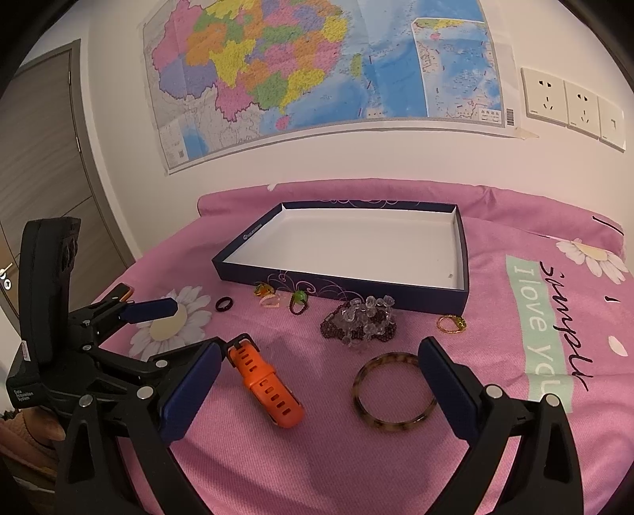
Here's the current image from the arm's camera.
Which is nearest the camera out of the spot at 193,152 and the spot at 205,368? The spot at 205,368, I think.
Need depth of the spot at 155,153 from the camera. Somewhere near 64 centimetres.
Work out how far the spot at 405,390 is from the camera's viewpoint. 15 centimetres.
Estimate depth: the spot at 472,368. Somewhere near 15 centimetres.
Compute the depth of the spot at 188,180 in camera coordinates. Close to 65 centimetres.
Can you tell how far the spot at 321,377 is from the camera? It's 18 centimetres away.
